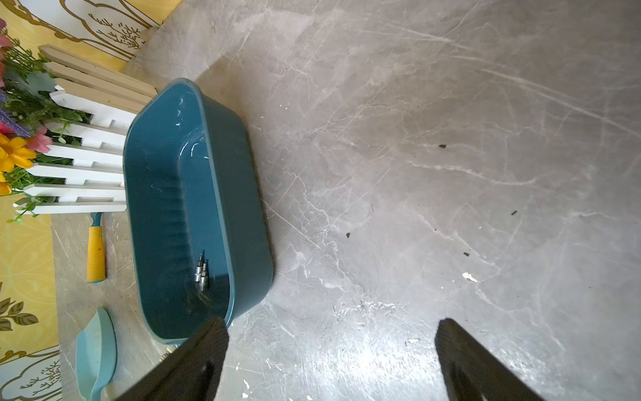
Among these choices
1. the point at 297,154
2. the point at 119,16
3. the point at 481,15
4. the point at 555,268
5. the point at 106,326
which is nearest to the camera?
the point at 555,268

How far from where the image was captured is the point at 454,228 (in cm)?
17.5

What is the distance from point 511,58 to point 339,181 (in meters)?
0.154

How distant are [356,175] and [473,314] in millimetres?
137

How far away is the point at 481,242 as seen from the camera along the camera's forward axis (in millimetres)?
167

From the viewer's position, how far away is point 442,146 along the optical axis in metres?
0.179

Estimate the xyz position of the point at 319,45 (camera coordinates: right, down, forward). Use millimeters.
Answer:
(-8, -149, 233)

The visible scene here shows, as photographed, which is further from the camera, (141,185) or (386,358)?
(141,185)

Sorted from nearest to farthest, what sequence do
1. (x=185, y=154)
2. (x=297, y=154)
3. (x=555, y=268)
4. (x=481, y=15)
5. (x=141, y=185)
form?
(x=555, y=268) → (x=481, y=15) → (x=297, y=154) → (x=141, y=185) → (x=185, y=154)

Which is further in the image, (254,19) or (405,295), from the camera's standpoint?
(254,19)

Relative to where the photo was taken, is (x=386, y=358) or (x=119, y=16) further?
(x=119, y=16)

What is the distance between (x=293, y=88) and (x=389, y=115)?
4.43 inches

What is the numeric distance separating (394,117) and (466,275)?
0.131m

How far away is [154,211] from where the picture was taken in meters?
0.294

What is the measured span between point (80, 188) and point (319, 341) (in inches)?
16.05

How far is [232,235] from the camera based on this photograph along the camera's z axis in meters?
0.201

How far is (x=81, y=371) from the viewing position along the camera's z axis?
461 millimetres

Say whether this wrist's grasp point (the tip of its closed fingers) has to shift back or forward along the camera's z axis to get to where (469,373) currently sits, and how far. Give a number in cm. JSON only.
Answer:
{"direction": "back", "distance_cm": 2.1}

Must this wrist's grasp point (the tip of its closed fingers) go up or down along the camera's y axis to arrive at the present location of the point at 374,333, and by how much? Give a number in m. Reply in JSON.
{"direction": "down", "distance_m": 0.060}

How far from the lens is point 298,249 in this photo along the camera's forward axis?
0.789 feet

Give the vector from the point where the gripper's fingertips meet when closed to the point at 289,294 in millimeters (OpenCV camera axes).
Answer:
(-41, 44, 150)

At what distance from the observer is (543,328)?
0.492 ft

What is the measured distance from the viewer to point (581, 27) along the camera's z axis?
0.144m

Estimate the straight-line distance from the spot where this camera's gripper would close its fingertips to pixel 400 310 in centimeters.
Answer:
12.1

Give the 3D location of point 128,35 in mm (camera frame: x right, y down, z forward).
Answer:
(-367, -283, 415)

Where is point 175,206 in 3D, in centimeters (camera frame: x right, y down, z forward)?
(-21.3, 0.8, 31.6)

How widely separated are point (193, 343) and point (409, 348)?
174mm
